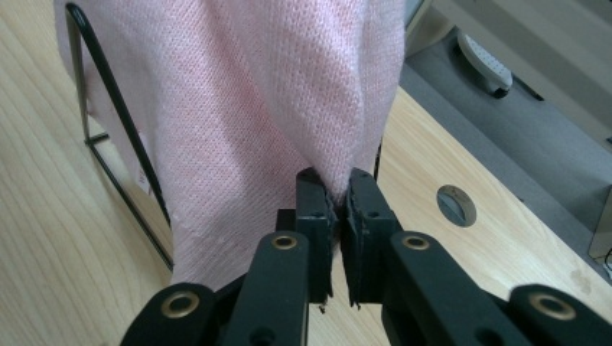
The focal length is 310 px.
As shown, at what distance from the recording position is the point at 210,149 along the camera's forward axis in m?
0.095

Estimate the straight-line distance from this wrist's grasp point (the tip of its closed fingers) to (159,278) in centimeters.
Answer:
16.5

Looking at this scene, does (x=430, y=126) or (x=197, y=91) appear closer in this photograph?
(x=197, y=91)

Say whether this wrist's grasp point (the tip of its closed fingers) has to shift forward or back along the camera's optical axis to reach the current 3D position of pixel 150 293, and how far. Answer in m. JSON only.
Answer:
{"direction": "forward", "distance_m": 0.098}

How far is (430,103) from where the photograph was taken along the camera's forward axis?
1.420 m

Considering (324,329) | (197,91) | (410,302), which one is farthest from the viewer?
(324,329)

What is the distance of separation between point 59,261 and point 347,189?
21.3cm

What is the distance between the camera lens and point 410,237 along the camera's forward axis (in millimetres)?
71

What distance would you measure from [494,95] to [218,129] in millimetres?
1852

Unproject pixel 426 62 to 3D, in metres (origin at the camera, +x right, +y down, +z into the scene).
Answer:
(0.614, -0.558, 1.582)

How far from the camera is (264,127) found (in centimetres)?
9.5

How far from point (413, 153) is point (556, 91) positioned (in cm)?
105.1

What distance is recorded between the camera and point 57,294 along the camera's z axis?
0.640ft

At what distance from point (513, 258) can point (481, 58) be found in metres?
1.552

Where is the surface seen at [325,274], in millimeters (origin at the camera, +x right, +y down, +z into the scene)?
(5, 25, 77)

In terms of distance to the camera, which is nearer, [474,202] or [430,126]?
[474,202]

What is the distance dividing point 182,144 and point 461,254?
0.968 ft

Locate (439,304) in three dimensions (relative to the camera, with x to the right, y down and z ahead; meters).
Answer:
(0.022, 0.022, 0.051)

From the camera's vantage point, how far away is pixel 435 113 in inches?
54.80

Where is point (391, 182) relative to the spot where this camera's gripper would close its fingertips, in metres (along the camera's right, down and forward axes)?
(0.081, 0.003, 0.212)

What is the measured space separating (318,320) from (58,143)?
242mm

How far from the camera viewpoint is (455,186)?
1.147 ft

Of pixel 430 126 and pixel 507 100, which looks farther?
pixel 507 100

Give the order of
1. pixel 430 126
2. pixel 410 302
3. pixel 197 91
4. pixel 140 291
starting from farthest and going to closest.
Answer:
pixel 430 126
pixel 140 291
pixel 197 91
pixel 410 302

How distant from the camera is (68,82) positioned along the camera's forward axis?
0.272 meters

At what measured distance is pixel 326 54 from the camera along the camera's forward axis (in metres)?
0.075

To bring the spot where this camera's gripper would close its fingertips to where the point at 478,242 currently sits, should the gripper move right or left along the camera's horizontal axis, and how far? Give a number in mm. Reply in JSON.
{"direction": "right", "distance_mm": 167}
